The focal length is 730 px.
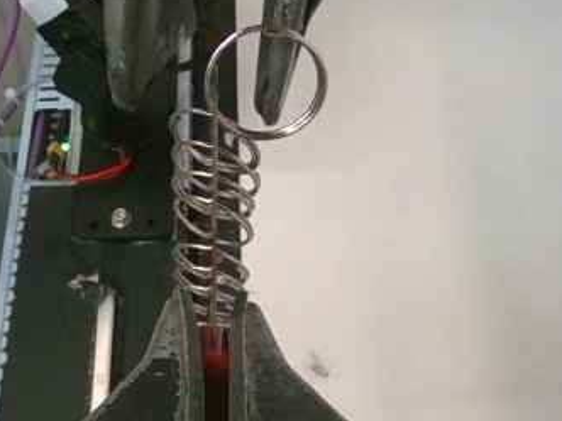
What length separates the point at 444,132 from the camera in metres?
0.559

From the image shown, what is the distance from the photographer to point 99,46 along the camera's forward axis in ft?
1.376

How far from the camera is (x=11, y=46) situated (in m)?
0.589

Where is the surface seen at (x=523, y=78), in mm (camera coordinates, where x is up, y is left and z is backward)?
(102, -188, -587)

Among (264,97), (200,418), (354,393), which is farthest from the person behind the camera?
(354,393)

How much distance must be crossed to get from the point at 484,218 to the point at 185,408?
18.12 inches

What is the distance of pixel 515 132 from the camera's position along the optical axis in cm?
56.0

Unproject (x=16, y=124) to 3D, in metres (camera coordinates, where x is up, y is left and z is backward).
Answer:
(0.066, 0.205, -0.551)

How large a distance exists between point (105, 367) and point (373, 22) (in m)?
0.354

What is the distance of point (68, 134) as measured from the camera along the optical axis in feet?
1.791

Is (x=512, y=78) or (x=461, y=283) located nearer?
(x=461, y=283)

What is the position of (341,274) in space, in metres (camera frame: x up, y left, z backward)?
(-0.044, -0.040, -0.498)

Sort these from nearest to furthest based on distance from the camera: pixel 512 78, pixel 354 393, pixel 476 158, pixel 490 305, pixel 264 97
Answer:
pixel 264 97
pixel 354 393
pixel 490 305
pixel 476 158
pixel 512 78

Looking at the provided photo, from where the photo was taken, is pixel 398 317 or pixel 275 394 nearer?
pixel 275 394

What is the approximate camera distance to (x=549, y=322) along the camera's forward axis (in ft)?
1.588

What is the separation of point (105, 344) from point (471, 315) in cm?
23.9

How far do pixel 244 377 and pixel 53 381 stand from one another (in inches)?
15.12

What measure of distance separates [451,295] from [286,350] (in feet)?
0.381

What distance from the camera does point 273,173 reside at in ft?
1.765

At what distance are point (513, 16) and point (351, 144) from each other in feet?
0.624

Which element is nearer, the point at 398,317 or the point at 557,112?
the point at 398,317

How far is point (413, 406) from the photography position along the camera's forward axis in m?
0.454

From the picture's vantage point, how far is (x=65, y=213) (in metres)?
0.508
